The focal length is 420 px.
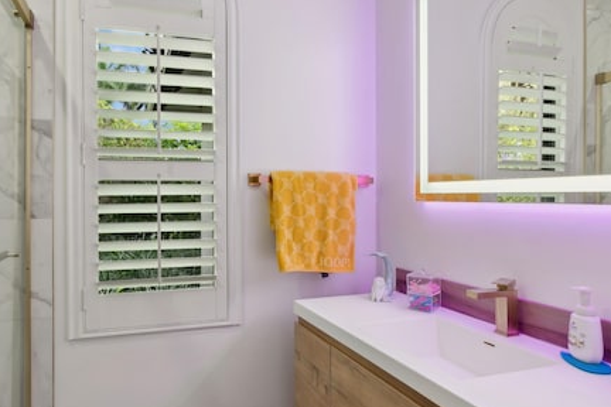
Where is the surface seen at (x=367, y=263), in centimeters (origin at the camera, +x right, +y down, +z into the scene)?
(27, 28, 201)

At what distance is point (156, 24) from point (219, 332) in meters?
1.27

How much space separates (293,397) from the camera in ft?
6.12

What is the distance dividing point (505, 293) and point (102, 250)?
1.35 meters

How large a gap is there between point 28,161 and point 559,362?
1.72 metres

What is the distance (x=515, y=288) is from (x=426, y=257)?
15.8 inches

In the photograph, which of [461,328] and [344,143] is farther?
[344,143]

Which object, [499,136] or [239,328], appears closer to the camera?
[499,136]

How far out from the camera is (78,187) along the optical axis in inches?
58.7

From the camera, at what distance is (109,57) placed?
1.51 metres

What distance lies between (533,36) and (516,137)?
29 centimetres

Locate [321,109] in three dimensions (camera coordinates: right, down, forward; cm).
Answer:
(6, -42, 189)

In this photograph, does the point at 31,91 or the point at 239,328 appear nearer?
the point at 31,91

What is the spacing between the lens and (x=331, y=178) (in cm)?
180

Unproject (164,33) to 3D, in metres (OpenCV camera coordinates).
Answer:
(-0.56, -0.67, 1.59)

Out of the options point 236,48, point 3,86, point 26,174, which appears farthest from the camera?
point 236,48

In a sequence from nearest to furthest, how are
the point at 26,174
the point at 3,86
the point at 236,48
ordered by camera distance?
1. the point at 3,86
2. the point at 26,174
3. the point at 236,48

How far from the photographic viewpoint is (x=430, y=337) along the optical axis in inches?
57.5

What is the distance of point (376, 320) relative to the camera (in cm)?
144

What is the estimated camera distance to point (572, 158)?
120 cm

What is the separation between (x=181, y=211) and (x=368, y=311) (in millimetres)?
792

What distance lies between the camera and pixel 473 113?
1522 millimetres

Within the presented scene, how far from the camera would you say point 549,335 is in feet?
4.09
